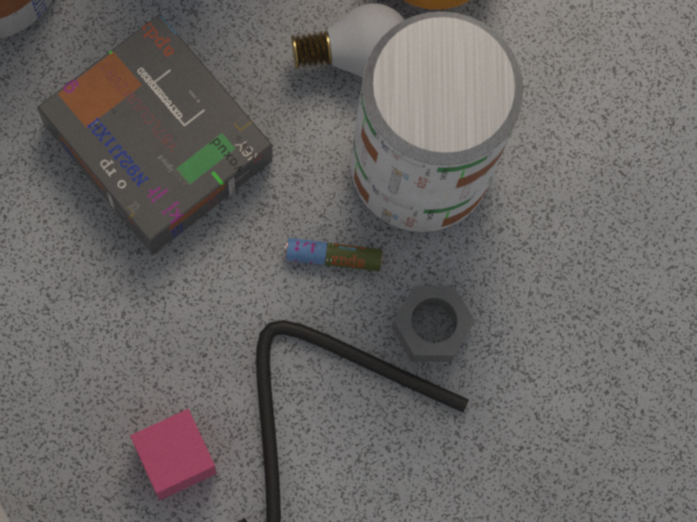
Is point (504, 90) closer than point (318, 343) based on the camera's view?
Yes

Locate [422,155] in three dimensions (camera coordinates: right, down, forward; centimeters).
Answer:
(3.0, -4.3, 77.8)

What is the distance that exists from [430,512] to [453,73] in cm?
20.7

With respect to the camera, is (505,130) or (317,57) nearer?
(505,130)

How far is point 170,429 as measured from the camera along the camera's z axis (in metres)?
0.841

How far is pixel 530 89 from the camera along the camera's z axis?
913 mm

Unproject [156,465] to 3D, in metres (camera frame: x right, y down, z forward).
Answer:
(-0.084, 0.089, 0.837)

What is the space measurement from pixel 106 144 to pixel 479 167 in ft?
0.586

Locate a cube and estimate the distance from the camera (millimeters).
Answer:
[173, 454], 838 millimeters

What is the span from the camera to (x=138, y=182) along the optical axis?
0.865 m

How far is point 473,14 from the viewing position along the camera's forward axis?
0.921 meters

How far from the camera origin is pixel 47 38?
35.77 inches

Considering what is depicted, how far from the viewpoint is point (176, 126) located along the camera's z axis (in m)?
0.872

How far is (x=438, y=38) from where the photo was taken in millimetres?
788

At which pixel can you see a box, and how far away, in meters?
(156, 133), 0.870 meters

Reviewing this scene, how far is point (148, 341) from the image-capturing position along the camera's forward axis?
87.8cm

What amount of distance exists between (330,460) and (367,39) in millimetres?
193

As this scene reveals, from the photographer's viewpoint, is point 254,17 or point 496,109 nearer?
point 496,109

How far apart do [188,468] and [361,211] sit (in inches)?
5.86
